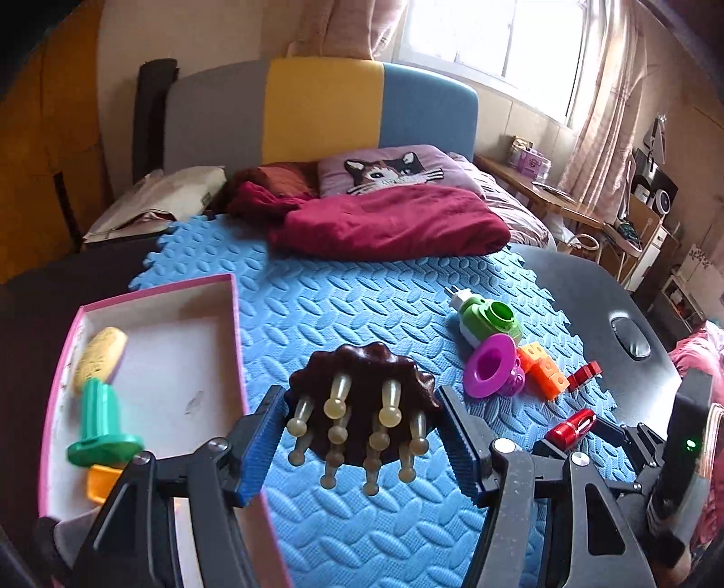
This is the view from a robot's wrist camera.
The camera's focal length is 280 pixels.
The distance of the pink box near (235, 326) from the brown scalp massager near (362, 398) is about 13.7 cm.
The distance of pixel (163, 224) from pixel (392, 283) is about 44.3 cm.
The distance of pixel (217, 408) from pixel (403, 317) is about 18.6 cm.
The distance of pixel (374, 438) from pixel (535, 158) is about 148.2 cm.
